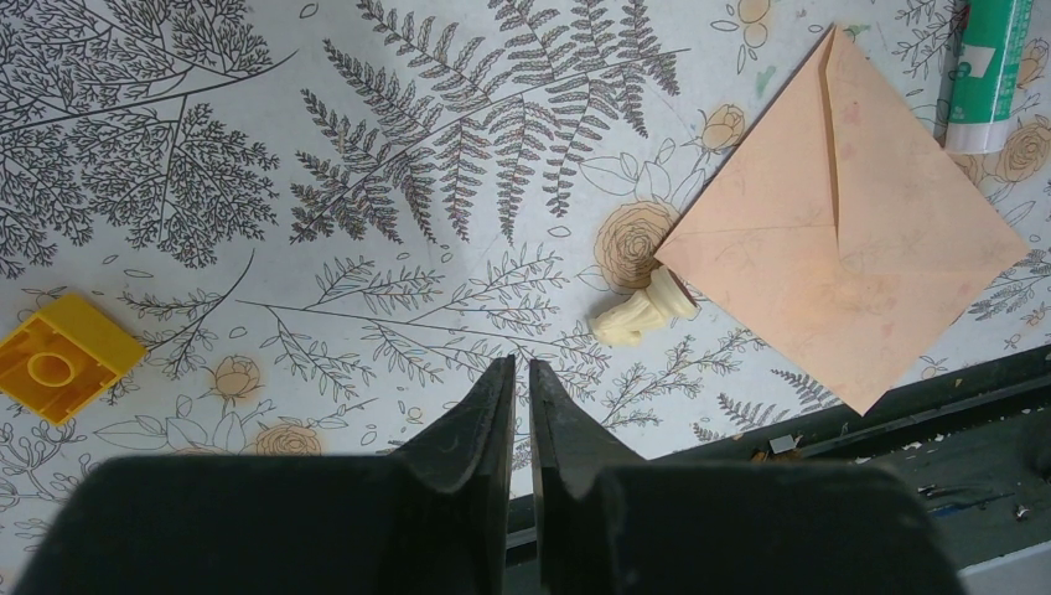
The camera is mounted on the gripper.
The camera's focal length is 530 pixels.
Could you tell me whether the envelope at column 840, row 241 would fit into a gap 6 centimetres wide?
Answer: no
